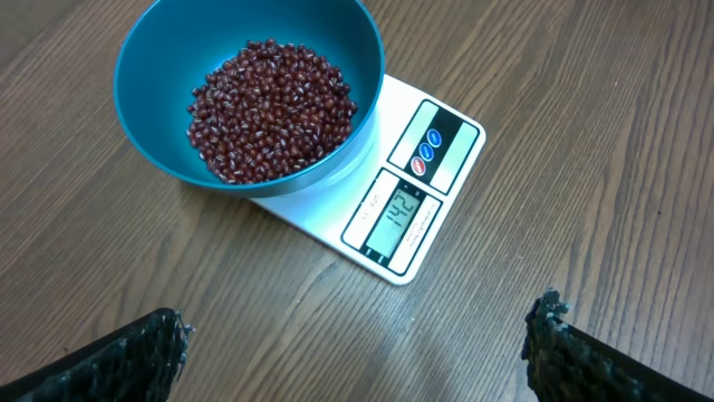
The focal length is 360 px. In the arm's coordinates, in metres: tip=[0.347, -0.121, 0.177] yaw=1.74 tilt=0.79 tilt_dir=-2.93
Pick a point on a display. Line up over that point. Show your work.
Display: at (392, 212)
Spot straight below the gripper: (365, 329)
Error right in the image ~ 0.020 m
Error up in the image ~ 0.085 m
Image right, in the arm's axes = (cos(yaw), sin(yaw)) = (cos(1.74), sin(1.74)) = (-0.168, 0.986)
Image up, in the arm's axes = (-sin(yaw), cos(yaw)) = (-0.986, -0.168)
Move = error right * image right + error up * image up = 0.020 * (-0.168, 0.986) + 0.085 * (-0.986, -0.168) = (-0.087, 0.005) m
Goal = tip + move = (0.347, -0.121) + (-0.087, 0.005) = (0.260, -0.116) m
Length of the move = sqrt((-0.087)**2 + 0.005**2) = 0.087 m
Lined up before the move (within 0.02 m)? 0.087 >= 0.02, so no
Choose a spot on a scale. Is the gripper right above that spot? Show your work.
Scale: at (441, 141)
Spot straight below the gripper: (365, 329)
Error right in the image ~ 0.062 m
Error up in the image ~ 0.147 m
Image right, in the arm's axes = (cos(yaw), sin(yaw)) = (cos(1.74), sin(1.74)) = (-0.168, 0.986)
Image up, in the arm's axes = (-sin(yaw), cos(yaw)) = (-0.986, -0.168)
Move = error right * image right + error up * image up = 0.062 * (-0.168, 0.986) + 0.147 * (-0.986, -0.168) = (-0.155, 0.036) m
Goal = tip + move = (0.347, -0.121) + (-0.155, 0.036) = (0.192, -0.085) m
Length of the move = sqrt((-0.155)**2 + 0.036**2) = 0.159 m
Lined up (within 0.02 m)? 0.159 >= 0.02, so no
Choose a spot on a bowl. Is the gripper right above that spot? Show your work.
Bowl: at (151, 123)
Spot straight below the gripper: (365, 329)
Error right in the image ~ -0.142 m
Error up in the image ~ 0.128 m
Image right, in the arm's axes = (cos(yaw), sin(yaw)) = (cos(1.74), sin(1.74)) = (-0.168, 0.986)
Image up, in the arm's axes = (-sin(yaw), cos(yaw)) = (-0.986, -0.168)
Move = error right * image right + error up * image up = -0.142 * (-0.168, 0.986) + 0.128 * (-0.986, -0.168) = (-0.102, -0.162) m
Goal = tip + move = (0.347, -0.121) + (-0.102, -0.162) = (0.245, -0.283) m
Length of the move = sqrt((-0.102)**2 + (-0.162)**2) = 0.191 m
Lined up (within 0.02 m)? 0.191 >= 0.02, so no
